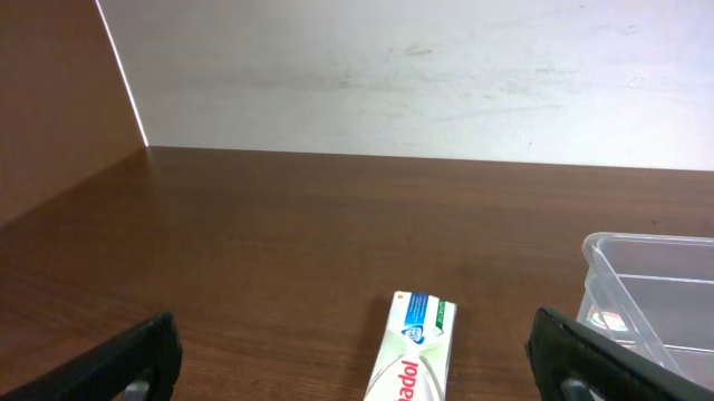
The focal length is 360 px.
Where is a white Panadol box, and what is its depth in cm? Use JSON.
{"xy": [409, 371], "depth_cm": 24.0}
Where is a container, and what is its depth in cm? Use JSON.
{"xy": [648, 300], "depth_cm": 26.5}
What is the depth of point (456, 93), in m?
0.565
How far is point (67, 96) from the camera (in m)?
0.559
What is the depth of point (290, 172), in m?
0.591
